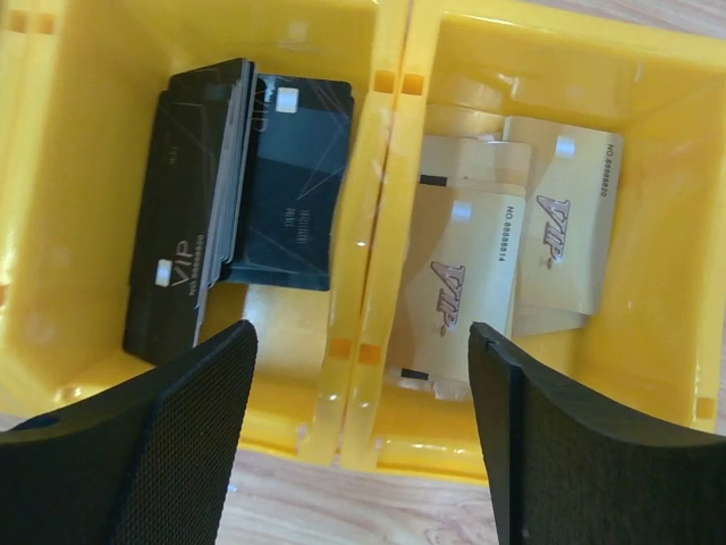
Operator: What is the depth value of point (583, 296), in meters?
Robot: 0.224 m.
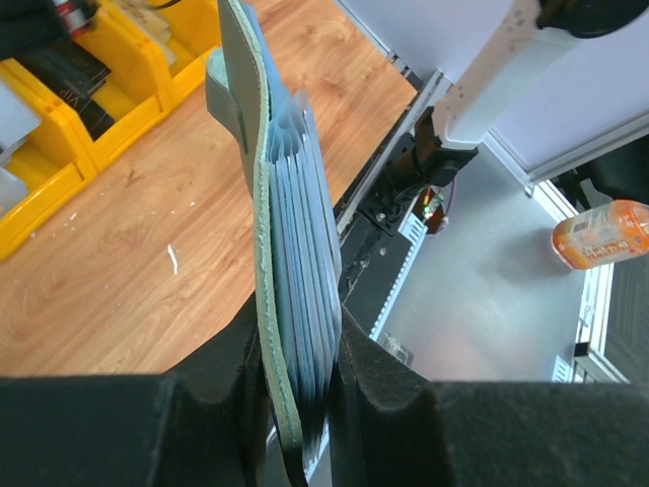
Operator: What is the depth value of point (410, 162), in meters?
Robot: 0.642 m.
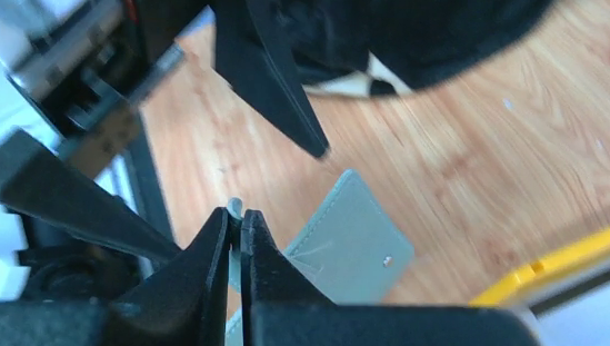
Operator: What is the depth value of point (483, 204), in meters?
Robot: 0.437 m.
